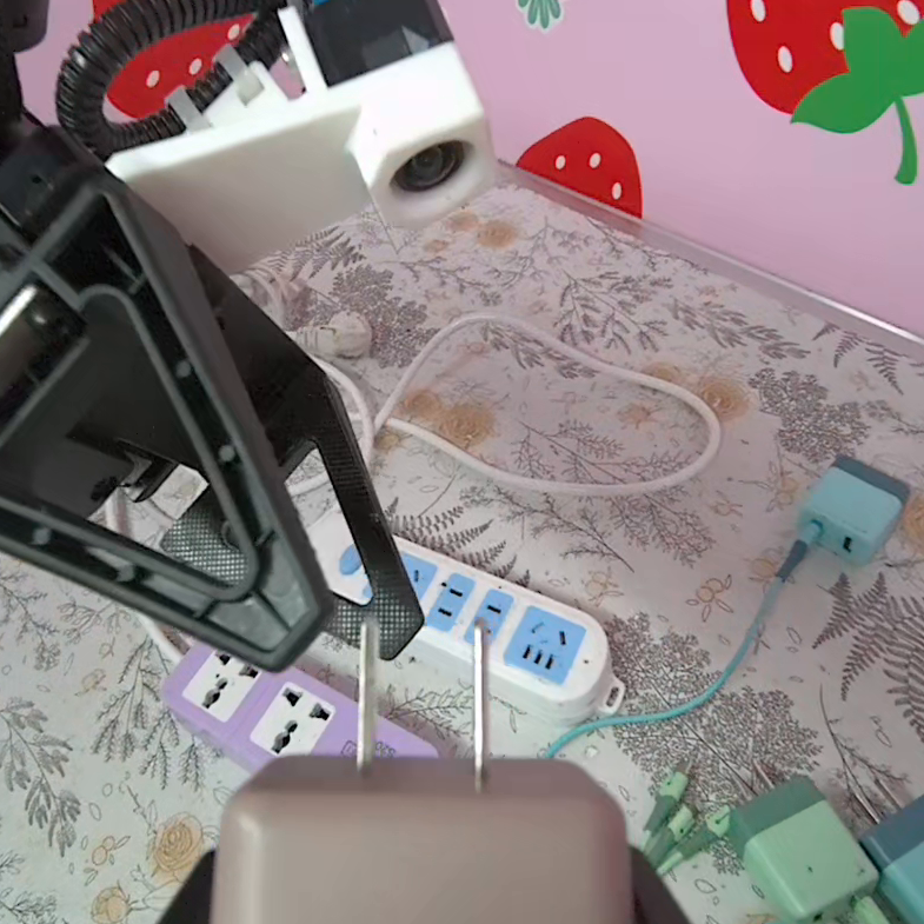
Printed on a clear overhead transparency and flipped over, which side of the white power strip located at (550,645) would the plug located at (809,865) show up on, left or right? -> left
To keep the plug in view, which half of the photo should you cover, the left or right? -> left
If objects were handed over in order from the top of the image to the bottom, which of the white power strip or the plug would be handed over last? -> the plug
